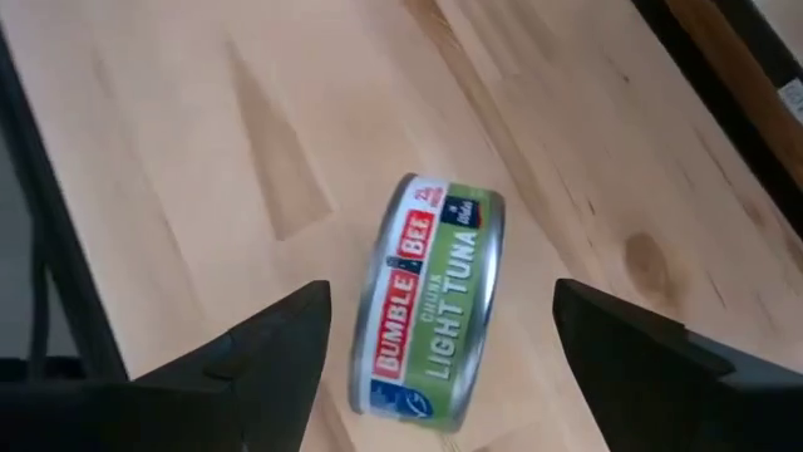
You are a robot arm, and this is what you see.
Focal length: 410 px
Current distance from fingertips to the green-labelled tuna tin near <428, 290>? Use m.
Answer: 0.007 m
